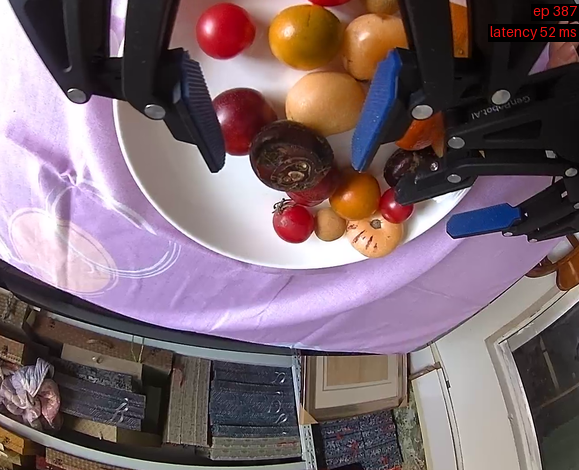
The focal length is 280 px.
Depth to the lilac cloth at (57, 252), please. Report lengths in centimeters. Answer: The depth is 23.4 cm.
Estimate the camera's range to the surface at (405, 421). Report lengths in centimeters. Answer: It's about 122.9 cm away.
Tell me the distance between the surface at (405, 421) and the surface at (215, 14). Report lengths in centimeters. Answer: It's about 176.3 cm.
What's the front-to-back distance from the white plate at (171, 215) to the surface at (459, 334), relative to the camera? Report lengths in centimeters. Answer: 103.1 cm farther.
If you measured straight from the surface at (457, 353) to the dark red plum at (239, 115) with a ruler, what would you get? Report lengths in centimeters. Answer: Best guess: 152.9 cm.
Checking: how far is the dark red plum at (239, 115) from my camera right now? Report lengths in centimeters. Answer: Depth: 13.3 cm.
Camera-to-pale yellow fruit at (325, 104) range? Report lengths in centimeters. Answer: Close to 13.0 cm.
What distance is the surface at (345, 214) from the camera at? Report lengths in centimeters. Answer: Somewhere near 20.0 cm.
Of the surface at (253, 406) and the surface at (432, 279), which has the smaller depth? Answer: The surface at (432, 279).
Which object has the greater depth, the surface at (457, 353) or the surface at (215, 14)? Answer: The surface at (457, 353) is further.
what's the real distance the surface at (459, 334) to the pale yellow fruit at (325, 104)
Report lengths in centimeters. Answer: Roughly 149.8 cm in a straight line.
